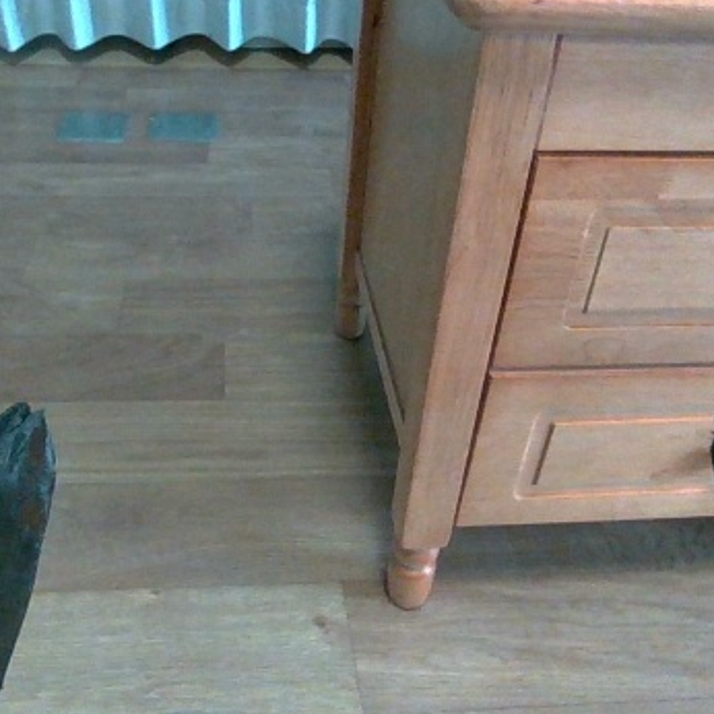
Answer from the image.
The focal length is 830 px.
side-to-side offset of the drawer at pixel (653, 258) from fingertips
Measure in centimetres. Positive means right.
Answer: +19.8
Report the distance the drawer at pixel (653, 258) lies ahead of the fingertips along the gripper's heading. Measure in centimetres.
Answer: 33.6
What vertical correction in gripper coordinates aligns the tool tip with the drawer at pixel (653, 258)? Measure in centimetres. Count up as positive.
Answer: -16.5
